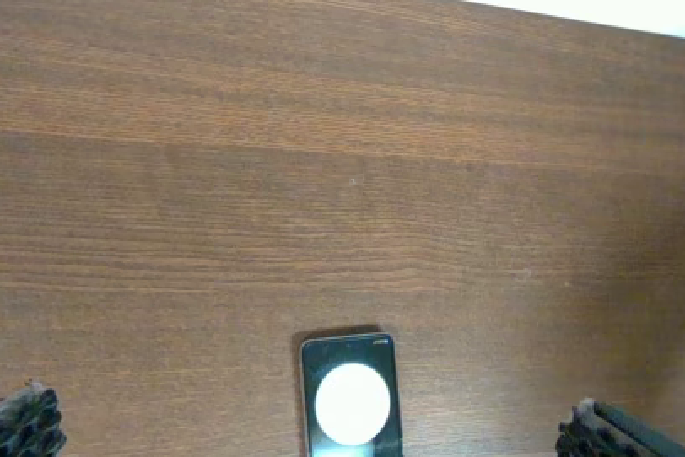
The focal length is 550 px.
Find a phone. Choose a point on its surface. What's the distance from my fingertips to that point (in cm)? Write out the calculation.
Where the fingertips would meet: at (318, 427), depth ≈ 9.5 cm
Phone: at (346, 361), depth ≈ 39.4 cm
Ahead = object depth - fingertip depth = 39.4 - 9.5 = 29.9 cm
Right of the fingertips ≈ 1.7 cm
Down from the fingertips ≈ 5.9 cm
Total distance = sqrt(ahead^2 + right^2 + down^2) = sqrt(29.9^2 + 1.7^2 + 5.9^2) = 30.5 cm
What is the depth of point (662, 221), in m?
0.511
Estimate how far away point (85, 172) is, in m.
0.367
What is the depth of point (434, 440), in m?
0.410
